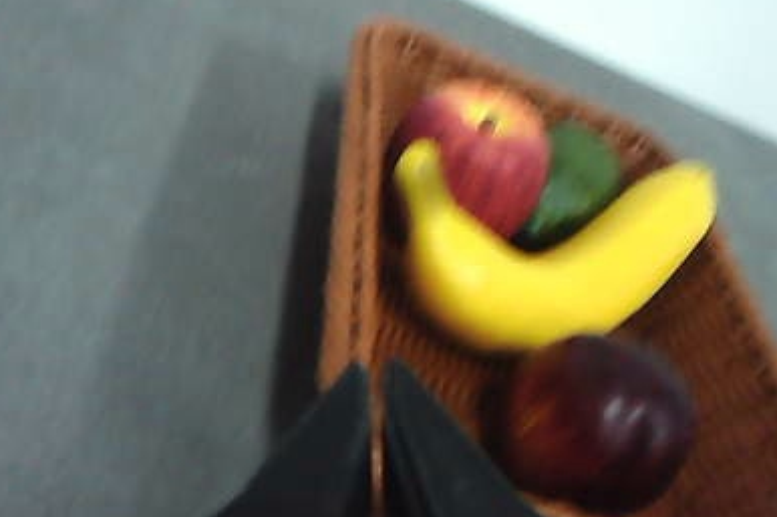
- Seen from the camera, would moving leftward make the gripper's sideways miss of the plum worse?
- yes
- If this photo were flipped left-to-right, would the plum appear to the right or left of the red apple?
- left
- For someone behind the camera facing the same way, is the banana on their right-hand side?
- yes
- Which side of the image centre has room free of the banana, right or left?
- left
